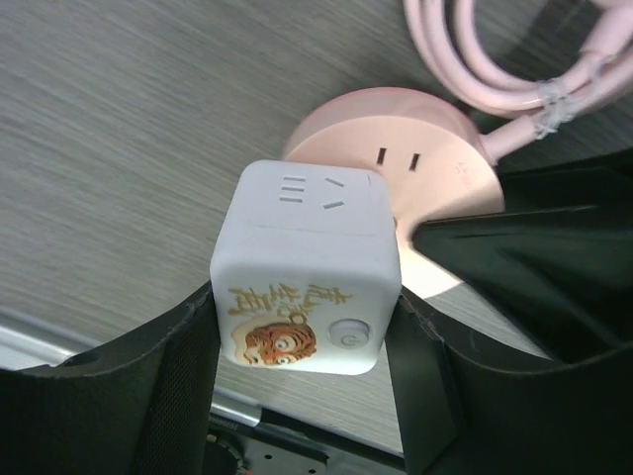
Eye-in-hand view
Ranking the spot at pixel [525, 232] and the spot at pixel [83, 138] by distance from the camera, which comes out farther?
The spot at pixel [83, 138].
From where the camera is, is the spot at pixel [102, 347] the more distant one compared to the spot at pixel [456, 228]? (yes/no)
No.
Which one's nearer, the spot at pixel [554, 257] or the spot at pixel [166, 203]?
The spot at pixel [554, 257].
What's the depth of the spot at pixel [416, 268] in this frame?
18.3 centimeters.
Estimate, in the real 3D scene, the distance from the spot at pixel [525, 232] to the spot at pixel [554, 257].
1.3 centimeters.
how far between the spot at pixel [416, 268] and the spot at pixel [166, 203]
13.9 centimeters.
